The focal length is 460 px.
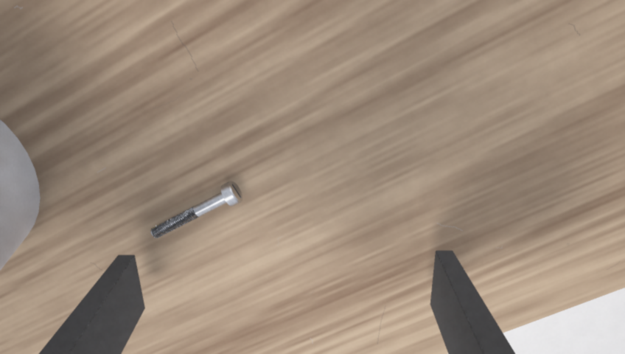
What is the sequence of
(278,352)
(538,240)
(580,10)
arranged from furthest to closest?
(278,352)
(538,240)
(580,10)

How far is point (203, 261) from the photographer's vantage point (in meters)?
0.16

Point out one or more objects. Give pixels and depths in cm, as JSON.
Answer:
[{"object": "bolt", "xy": [200, 209], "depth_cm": 14.3}]

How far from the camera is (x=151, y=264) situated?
0.518ft

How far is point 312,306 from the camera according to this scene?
0.16m

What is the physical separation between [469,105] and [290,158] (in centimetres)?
5.6

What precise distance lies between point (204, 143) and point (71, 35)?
47 millimetres

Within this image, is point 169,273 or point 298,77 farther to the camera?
point 169,273

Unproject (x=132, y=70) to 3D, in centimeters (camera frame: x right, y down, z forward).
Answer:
(-5.2, -3.1, 13.3)

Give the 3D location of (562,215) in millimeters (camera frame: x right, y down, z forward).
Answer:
(80, 12, 146)

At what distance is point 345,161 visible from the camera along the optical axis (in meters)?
0.14

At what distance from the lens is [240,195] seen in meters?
0.14

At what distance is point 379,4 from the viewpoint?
12.4 cm

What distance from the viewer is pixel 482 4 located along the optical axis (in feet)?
0.41

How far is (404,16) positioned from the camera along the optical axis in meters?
0.12

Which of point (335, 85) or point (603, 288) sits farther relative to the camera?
point (603, 288)

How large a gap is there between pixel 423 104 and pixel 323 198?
1.67 inches

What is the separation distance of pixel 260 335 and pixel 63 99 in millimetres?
103
